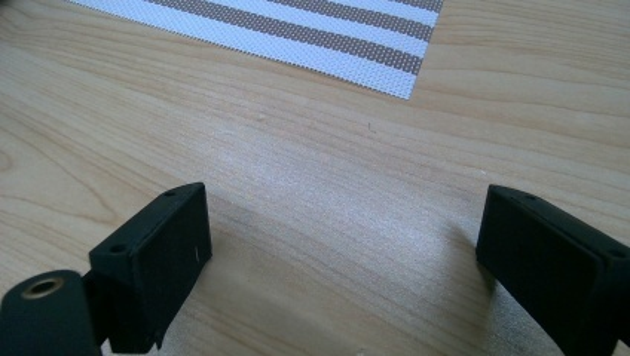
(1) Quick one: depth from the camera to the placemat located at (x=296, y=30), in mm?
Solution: It's 150 mm away.
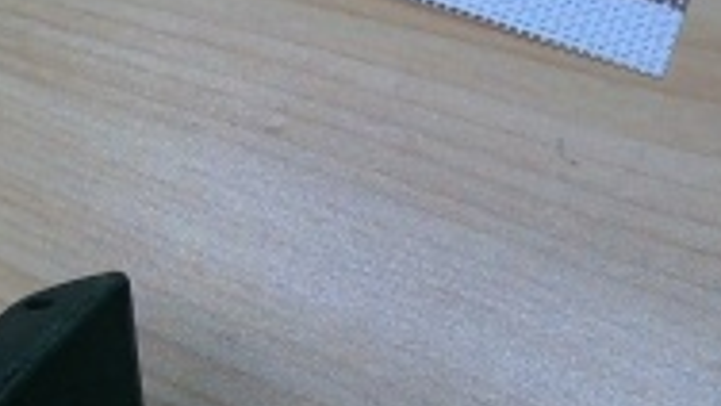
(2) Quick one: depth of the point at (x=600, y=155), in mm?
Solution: It's 120 mm away.
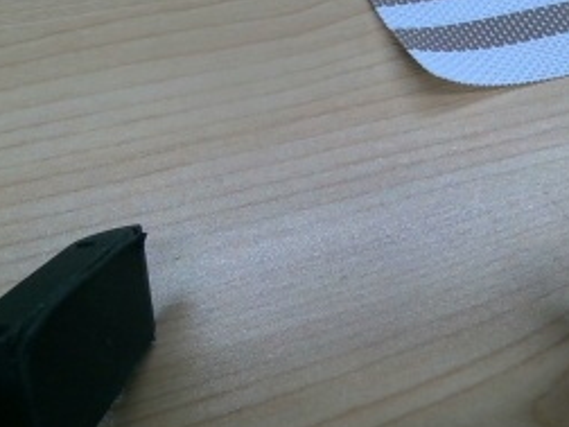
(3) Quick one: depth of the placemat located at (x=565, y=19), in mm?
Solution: It's 134 mm away.
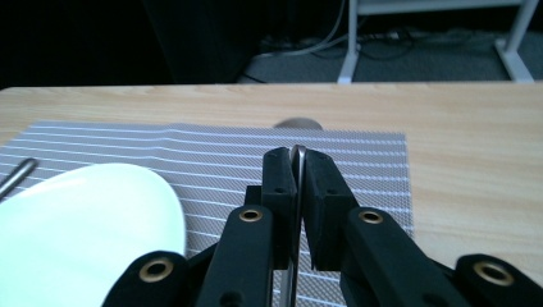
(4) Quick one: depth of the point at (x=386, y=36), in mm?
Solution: It's 1700 mm away.
